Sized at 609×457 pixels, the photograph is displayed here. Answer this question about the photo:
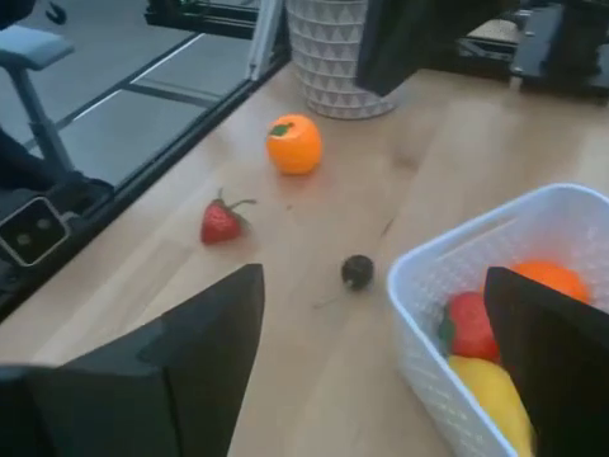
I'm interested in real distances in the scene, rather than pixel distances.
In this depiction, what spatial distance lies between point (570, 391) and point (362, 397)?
195 mm

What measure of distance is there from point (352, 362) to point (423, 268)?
0.288 ft

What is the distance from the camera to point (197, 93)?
240.8cm

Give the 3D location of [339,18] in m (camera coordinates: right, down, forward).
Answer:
(0.033, -0.198, 0.381)

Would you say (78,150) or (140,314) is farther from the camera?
(78,150)

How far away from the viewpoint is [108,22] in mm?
3362

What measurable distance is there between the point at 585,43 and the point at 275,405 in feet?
1.586

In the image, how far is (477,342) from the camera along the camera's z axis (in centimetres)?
23.0

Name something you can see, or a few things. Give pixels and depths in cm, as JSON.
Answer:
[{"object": "berry", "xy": [359, 269], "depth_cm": 29.6}]

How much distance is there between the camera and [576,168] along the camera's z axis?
1.221 feet

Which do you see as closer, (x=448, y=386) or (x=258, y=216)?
(x=448, y=386)

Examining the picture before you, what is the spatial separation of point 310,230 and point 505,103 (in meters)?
0.293

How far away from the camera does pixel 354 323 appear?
0.945 feet

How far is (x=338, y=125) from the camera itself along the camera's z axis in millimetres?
460

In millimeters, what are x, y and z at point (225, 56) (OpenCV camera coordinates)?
(-518, -1136, 2740)

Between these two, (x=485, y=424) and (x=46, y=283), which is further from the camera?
(x=46, y=283)

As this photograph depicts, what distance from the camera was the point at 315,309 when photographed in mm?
299

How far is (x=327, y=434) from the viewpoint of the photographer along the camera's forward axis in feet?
0.789
